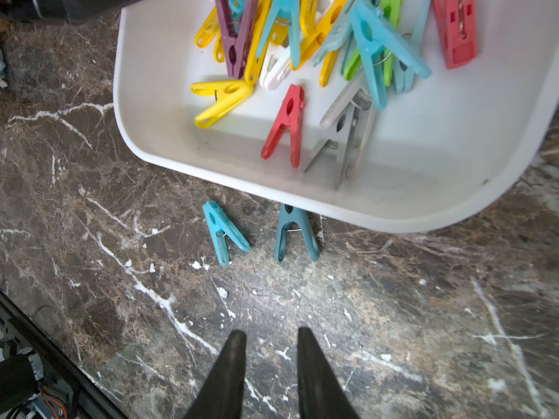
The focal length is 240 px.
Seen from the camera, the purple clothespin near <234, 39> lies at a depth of 174 millimeters.
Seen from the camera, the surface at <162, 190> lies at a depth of 244 millimeters.
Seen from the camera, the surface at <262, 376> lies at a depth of 211 millimeters.
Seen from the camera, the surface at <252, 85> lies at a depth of 196 millimeters.
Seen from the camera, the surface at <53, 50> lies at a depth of 305 millimeters.
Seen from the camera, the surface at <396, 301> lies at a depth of 169 millimeters.
